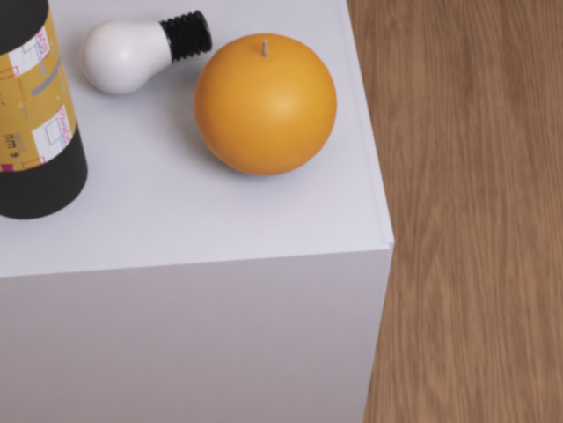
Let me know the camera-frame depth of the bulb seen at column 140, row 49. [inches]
21.0 inches, roughly.
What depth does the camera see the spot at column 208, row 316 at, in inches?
Approximately 20.9 inches.
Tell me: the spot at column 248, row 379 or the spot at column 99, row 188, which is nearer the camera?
That's the spot at column 99, row 188.
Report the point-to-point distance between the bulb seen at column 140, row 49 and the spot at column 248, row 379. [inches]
Just about 8.4 inches.
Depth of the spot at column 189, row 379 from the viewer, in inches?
Depth: 23.2 inches.
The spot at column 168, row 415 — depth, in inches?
It's 24.6 inches away.
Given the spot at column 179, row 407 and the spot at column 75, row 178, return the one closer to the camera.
Looks like the spot at column 75, row 178.
